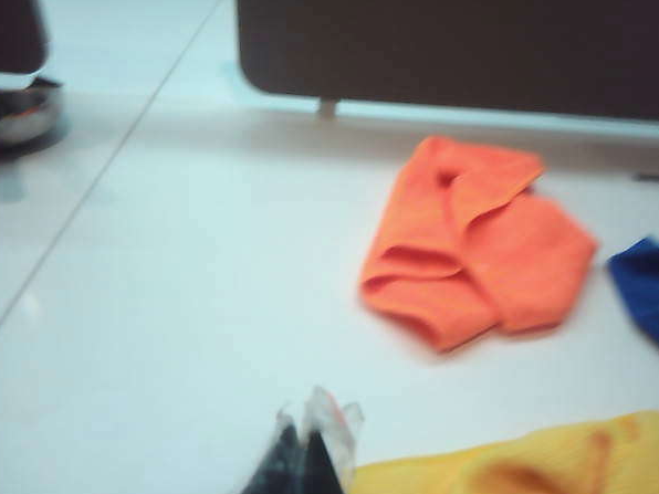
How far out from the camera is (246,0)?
0.514 metres

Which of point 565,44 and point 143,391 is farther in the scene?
point 565,44

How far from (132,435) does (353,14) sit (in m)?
0.453

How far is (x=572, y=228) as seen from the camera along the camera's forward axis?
37.2cm

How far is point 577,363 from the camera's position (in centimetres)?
29.4

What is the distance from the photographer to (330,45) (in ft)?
1.779

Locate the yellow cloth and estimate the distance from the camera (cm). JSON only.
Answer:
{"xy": [539, 473], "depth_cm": 20.3}

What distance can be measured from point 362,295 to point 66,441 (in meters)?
0.173

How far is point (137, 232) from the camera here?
14.52 inches

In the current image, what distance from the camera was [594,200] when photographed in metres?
0.472

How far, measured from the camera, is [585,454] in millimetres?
205

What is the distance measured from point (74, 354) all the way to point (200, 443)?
0.092 m

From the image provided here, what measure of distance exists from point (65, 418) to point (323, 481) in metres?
0.206

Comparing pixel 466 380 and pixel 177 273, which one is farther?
pixel 177 273

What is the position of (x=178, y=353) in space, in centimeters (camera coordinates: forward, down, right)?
(27.9, 5.8, -8.2)

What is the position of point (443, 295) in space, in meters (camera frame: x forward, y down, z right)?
(0.314, 0.031, 0.072)

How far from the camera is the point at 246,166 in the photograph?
0.471 m
